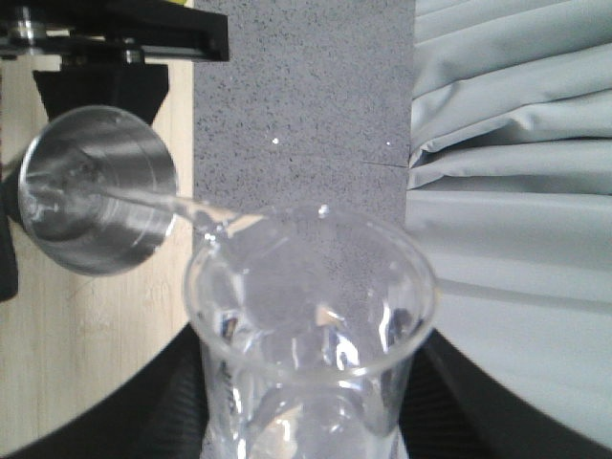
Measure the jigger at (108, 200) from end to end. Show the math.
Physical size ≈ 4.5 cm
Endpoints: (40, 132), (156, 248)
Apparent size = √((156 - 40)² + (248 - 132)²) = 164 px
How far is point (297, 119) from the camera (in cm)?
42.0
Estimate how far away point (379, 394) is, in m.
0.12
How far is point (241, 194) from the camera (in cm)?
37.5
